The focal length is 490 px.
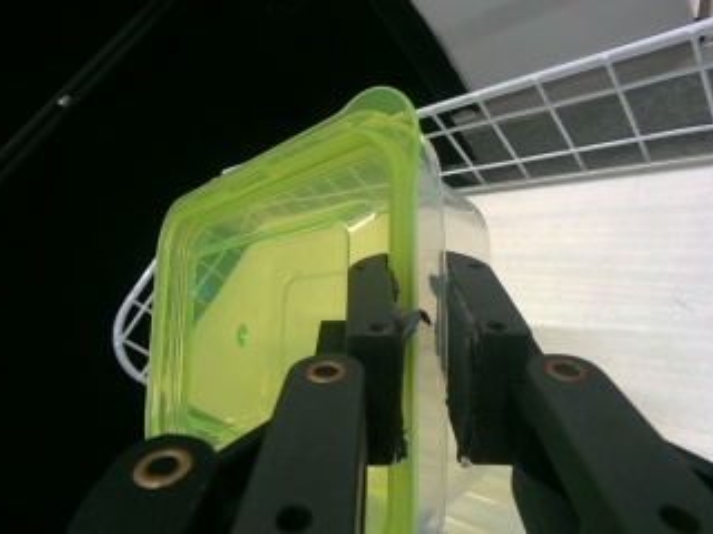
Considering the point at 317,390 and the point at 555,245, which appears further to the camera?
the point at 555,245

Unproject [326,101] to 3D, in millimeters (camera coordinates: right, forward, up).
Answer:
(-90, 1481, 507)

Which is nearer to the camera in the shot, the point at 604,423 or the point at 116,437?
the point at 604,423

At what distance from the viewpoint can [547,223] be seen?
19.9cm

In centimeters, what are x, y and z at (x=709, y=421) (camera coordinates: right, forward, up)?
(9.3, 12.4, -4.1)

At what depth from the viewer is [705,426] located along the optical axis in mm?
124

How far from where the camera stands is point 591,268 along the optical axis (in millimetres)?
173

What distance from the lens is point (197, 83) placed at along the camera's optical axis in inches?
47.36

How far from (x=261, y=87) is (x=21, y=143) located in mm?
588

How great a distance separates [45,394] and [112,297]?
9.32 inches

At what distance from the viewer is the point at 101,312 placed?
109.0 cm

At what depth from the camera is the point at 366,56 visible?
59.68 inches

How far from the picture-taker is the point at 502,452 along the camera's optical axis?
0.256 feet

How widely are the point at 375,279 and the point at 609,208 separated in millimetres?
127

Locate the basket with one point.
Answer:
(616, 94)

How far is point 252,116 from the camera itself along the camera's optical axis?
130.9cm

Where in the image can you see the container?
[259,323]

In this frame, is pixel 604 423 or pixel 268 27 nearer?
pixel 604 423

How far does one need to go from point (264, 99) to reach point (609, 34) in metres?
1.115
